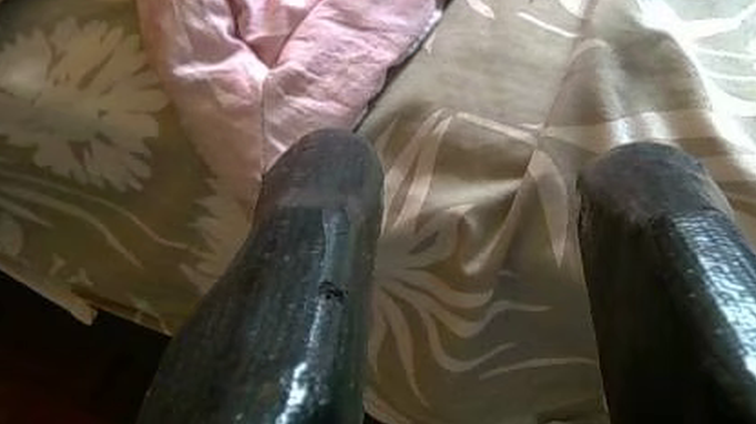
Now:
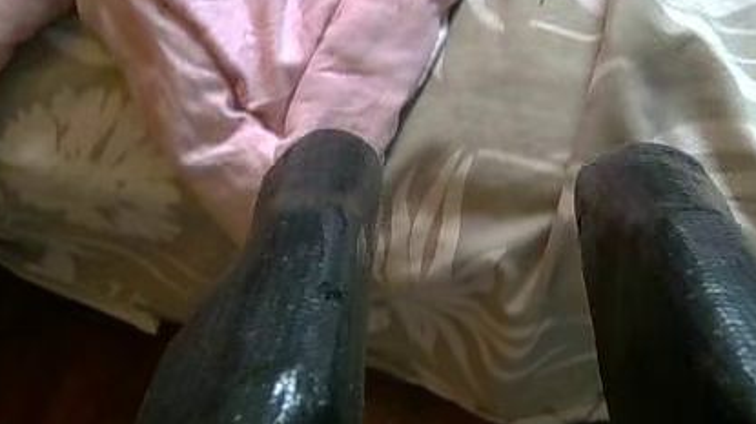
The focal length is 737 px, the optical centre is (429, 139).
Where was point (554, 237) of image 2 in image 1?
[519, 200]
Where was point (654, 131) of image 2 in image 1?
[625, 110]
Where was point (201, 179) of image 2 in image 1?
[188, 91]
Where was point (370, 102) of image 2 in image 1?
[362, 54]
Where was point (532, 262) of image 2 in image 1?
[496, 222]
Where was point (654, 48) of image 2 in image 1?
[631, 37]
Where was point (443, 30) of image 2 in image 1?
[438, 12]
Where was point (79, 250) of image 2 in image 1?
[34, 212]
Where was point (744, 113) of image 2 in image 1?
[708, 107]
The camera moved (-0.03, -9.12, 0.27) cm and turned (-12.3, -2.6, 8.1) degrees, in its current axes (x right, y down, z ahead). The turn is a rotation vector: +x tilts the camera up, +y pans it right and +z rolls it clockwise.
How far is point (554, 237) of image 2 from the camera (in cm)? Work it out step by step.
Same point in image 1: (519, 200)
Lens distortion: small
Without the rotation = (519, 200) rotated by (12.3, 2.6, -8.1) degrees = (550, 25)
Disparity in y = 25 - 237 = -212 px
Pixels from centre = 25 - 139 = -114 px
Depth = (focal length * move down - pixels from centre * move ahead) / disparity = (737 * (-9.12) - (-114) * 0.27) / (-212) = (-6721.44 - (-30.78)) / (-212) = -6690.66 / (-212) = 31.6 cm
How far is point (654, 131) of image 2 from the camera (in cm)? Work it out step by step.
Same point in image 1: (625, 110)
Lens distortion: small
Without the rotation = (625, 110) rotated by (12.3, 2.6, -8.1) degrees = (651, -85)
Disparity in y = -85 - 131 = -216 px
Pixels from centre = -85 - 139 = -224 px
Depth = (focal length * move down - pixels from centre * move ahead) / disparity = (737 * (-9.12) - (-224) * 0.27) / (-216) = (-6721.44 - (-60.48)) / (-216) = -6660.96 / (-216) = 30.8 cm
